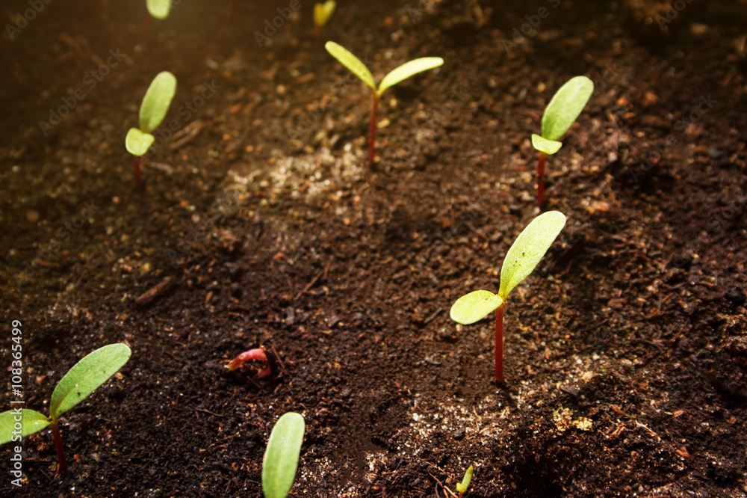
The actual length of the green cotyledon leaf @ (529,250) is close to 2.0 centimeters.
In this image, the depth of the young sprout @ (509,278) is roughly 11.2 centimeters.
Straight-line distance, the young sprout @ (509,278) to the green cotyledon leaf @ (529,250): 0.7 centimeters.
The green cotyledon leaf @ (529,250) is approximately 0.6 centimeters in width.
